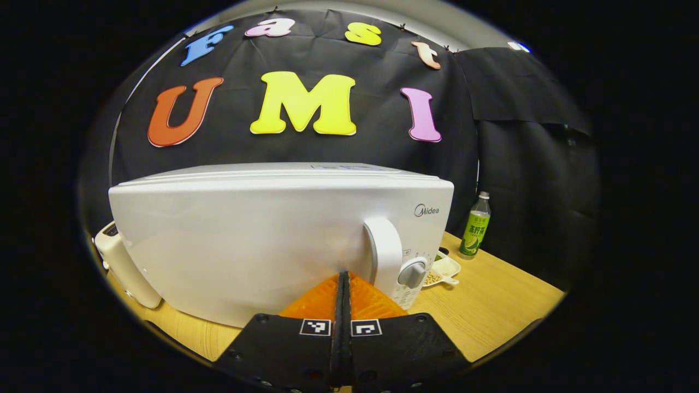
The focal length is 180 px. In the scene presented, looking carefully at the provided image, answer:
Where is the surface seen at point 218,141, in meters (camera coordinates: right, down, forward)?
(-0.399, -0.200, 0.399)

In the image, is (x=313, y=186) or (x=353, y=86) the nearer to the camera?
(x=313, y=186)

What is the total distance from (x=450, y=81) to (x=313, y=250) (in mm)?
1116

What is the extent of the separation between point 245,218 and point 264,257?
35mm

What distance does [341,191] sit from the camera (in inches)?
4.37

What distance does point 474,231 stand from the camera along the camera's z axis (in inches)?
14.02

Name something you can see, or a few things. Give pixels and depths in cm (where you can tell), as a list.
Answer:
- green bottle [475, 226]: 35.2 cm
- handle [384, 254]: 10.7 cm
- white microwave [257, 234]: 10.0 cm
- white toaster [125, 265]

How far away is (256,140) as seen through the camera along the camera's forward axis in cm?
45.1

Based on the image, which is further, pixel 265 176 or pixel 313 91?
pixel 313 91

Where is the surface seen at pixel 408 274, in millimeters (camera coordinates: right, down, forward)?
(61, 85, 152)

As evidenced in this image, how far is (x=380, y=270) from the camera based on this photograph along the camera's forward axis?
0.107m

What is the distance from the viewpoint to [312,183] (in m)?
0.105

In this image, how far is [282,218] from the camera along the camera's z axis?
103mm

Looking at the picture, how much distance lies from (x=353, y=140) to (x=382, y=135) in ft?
0.375

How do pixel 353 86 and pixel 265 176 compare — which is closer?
pixel 265 176

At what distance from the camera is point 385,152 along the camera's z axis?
23.38 inches

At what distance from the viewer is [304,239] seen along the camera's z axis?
11.2 centimetres

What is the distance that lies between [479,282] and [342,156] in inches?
22.15
